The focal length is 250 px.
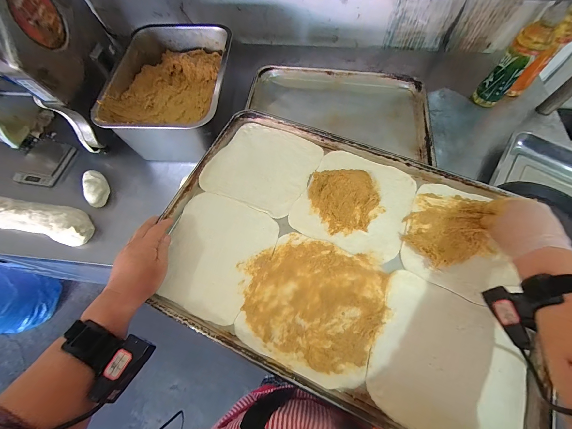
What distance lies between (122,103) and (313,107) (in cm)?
45.7

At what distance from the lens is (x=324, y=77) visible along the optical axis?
1.994 ft

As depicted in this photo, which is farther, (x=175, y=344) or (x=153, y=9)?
(x=175, y=344)

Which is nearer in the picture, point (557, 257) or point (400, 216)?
point (557, 257)

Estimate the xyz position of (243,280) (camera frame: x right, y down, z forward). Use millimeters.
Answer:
(-69, 107, 397)

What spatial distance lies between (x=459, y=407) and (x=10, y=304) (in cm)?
156.6

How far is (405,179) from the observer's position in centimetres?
46.1

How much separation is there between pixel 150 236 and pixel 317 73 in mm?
532

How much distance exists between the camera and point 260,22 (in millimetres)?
827

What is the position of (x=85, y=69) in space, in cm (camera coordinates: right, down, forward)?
(-45.2, -32.7, 55.6)

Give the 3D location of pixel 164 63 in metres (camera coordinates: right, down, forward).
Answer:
(-0.332, -0.414, 0.675)

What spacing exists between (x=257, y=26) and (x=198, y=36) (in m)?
0.274

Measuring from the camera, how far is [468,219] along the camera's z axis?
42.1 cm

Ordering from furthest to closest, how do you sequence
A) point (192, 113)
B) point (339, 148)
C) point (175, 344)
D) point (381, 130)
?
point (175, 344)
point (192, 113)
point (381, 130)
point (339, 148)

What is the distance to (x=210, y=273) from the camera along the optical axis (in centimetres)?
40.6

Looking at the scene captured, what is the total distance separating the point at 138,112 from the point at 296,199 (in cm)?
48.2

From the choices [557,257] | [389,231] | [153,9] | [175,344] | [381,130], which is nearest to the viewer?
[557,257]

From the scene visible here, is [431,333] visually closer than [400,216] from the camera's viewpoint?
Yes

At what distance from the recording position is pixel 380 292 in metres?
0.380

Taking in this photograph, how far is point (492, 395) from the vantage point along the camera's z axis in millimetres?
326

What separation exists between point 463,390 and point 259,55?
0.943m

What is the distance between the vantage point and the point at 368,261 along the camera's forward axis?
15.61 inches

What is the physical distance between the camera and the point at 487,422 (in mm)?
314
